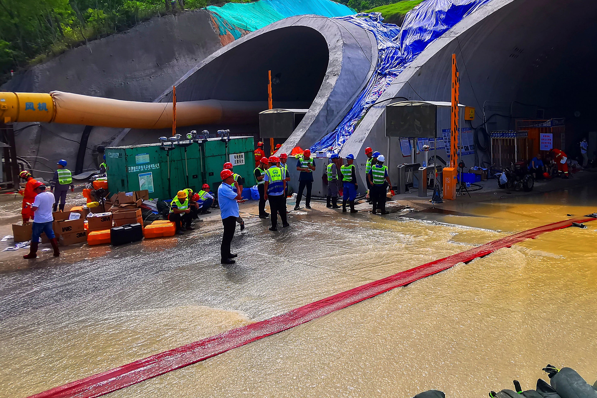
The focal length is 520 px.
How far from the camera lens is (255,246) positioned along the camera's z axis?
11073 mm

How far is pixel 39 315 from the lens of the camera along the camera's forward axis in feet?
25.2

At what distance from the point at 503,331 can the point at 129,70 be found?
2991 cm

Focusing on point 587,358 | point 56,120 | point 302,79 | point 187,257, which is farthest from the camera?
point 302,79

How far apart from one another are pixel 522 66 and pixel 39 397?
70.5 feet

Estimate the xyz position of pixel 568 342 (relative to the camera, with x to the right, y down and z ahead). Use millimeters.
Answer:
(2991, 1591, 5450)

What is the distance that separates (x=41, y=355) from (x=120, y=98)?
27221 millimetres

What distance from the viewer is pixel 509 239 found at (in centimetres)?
1045

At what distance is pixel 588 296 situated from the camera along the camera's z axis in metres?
6.86

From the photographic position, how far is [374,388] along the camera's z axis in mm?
4829

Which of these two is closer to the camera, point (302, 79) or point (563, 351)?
point (563, 351)

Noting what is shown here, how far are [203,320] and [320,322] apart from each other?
156 centimetres

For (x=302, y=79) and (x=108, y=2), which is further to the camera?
(x=108, y=2)

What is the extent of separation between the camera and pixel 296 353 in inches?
225

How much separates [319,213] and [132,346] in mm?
9086

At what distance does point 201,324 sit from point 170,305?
100 centimetres

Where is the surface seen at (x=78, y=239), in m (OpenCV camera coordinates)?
(-4.95, 0.90, 12.57)

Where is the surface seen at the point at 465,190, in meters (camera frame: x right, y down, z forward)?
(5.89, -0.29, 17.63)

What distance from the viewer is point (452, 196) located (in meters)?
16.3

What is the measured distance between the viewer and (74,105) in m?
21.1

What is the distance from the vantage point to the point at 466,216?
44.3 feet

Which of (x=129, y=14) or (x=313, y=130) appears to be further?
(x=129, y=14)

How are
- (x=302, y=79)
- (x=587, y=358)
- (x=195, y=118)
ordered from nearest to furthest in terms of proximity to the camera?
(x=587, y=358) → (x=195, y=118) → (x=302, y=79)
